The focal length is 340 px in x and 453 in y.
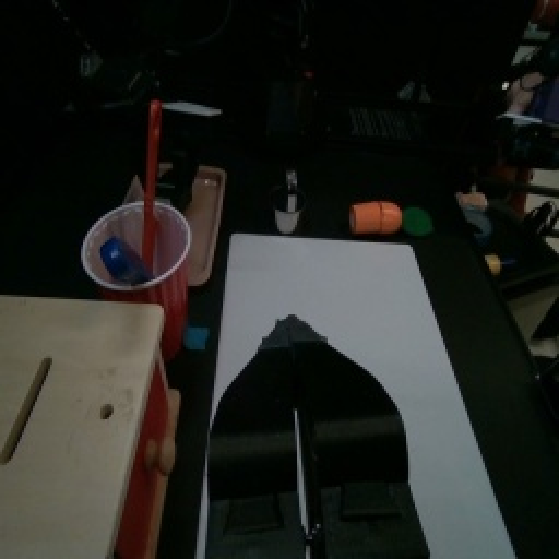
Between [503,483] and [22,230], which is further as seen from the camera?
[22,230]

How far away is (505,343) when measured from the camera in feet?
1.31

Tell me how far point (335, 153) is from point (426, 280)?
275mm

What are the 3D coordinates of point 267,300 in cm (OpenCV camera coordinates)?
(-1.7, 1.8, 41.4)

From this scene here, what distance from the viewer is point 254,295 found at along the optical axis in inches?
16.40

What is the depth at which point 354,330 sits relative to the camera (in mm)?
393

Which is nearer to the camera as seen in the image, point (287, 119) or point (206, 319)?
point (206, 319)

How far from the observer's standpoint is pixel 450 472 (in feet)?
1.00

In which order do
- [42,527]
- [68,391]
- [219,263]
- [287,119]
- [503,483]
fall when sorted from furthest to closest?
[287,119], [219,263], [503,483], [68,391], [42,527]

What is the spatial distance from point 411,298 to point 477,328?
81 millimetres

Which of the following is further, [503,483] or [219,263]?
[219,263]

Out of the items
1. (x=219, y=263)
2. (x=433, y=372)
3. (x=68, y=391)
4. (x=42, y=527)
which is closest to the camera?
(x=42, y=527)

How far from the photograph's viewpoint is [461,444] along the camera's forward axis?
0.32 metres

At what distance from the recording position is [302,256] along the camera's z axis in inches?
18.23

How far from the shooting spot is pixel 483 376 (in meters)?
0.37

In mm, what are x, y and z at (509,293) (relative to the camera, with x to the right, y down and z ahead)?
(518, 22, 756)

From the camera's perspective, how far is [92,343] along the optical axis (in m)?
0.24

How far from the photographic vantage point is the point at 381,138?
26.09 inches

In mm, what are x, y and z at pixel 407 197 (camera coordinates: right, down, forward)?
(213, -105, 568)

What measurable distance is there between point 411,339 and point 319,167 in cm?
31.0

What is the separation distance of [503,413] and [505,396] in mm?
19

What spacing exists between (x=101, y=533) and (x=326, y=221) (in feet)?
1.36

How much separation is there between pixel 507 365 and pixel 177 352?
0.37 metres
